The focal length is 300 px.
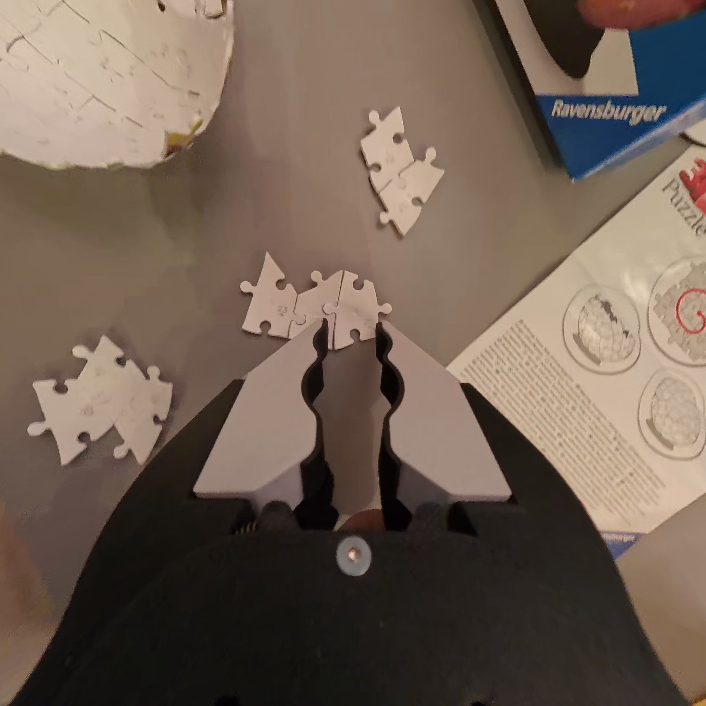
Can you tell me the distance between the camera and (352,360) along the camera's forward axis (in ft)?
0.520

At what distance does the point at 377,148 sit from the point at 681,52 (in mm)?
117

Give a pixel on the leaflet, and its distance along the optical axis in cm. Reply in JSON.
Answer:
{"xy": [573, 363], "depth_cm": 16.6}

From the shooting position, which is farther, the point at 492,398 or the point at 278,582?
the point at 492,398

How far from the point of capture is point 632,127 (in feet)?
0.416

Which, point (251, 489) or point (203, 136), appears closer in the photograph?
point (251, 489)

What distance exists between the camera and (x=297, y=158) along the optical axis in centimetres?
15.5

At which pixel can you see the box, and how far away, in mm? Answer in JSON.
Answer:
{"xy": [611, 114], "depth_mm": 131}

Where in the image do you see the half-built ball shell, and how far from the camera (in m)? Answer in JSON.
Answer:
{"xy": [107, 76], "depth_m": 0.143}

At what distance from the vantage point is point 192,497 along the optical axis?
0.062 m

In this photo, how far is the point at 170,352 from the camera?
0.150 metres

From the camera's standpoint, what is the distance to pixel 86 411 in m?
0.145

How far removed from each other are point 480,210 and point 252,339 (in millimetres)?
142

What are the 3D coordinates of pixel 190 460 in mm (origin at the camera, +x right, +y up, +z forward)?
(-38, -25, 69)

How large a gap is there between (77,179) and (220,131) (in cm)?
7.4

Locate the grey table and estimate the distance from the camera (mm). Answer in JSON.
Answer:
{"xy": [267, 191], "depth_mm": 154}

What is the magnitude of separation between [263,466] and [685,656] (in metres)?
0.283

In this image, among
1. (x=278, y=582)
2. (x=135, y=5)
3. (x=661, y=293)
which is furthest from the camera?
(x=661, y=293)

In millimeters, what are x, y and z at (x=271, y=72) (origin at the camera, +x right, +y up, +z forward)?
(-42, 145, 154)

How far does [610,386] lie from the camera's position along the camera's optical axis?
0.167 m

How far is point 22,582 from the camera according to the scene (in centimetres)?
16.2
